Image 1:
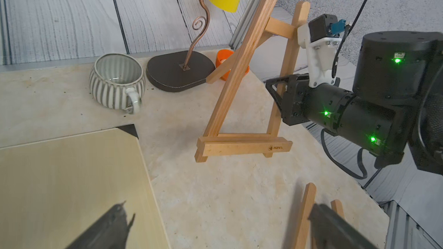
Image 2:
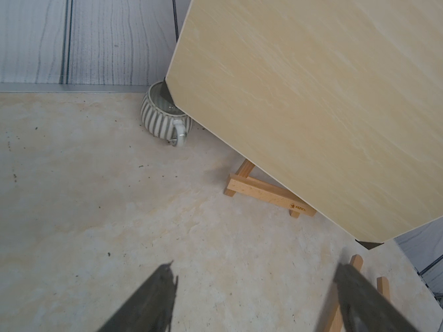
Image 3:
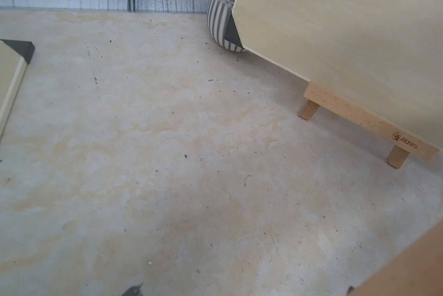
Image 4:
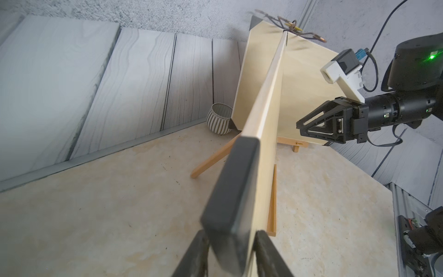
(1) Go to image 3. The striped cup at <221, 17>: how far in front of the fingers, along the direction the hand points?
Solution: 329 mm
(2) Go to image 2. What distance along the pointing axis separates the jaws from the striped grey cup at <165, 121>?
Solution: 297 mm
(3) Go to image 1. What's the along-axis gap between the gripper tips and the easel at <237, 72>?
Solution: 206 mm
